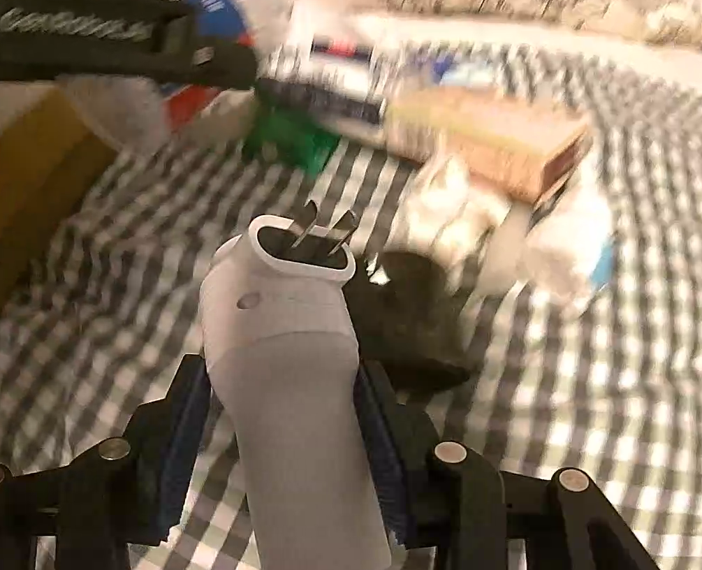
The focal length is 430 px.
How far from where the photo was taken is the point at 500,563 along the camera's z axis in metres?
0.05

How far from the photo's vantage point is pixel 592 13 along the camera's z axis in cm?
36.6

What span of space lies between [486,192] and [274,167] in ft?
0.48

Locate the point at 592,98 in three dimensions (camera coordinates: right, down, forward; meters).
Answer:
(0.204, -0.145, 0.289)

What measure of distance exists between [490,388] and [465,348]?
0.02 m

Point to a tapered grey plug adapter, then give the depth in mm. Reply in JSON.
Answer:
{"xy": [290, 389], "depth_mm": 99}

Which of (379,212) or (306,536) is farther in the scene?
(379,212)

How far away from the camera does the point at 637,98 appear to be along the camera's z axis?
11.44 inches

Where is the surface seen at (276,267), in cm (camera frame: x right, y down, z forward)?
(-1.9, -0.5, 10.9)

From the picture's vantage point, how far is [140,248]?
0.23 meters

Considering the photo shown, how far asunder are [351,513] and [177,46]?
0.12m

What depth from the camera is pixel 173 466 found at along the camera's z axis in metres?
0.07

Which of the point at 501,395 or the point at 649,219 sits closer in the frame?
the point at 501,395

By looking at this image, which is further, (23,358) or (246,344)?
(23,358)

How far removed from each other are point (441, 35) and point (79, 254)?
15.38 inches

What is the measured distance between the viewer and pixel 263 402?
98mm

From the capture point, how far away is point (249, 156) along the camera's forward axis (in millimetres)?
294

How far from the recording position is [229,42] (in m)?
0.13
